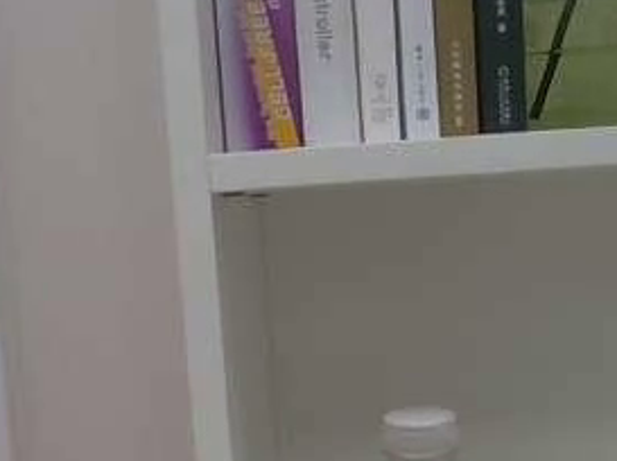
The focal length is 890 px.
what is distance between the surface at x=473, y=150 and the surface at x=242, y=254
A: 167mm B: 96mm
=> A
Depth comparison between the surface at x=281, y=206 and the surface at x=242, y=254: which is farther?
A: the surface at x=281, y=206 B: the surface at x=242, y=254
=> A
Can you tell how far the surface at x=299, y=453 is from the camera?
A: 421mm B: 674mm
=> B
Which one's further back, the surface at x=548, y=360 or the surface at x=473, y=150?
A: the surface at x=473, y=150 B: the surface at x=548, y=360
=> B
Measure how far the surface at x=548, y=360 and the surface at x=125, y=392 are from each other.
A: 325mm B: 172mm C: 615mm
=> A
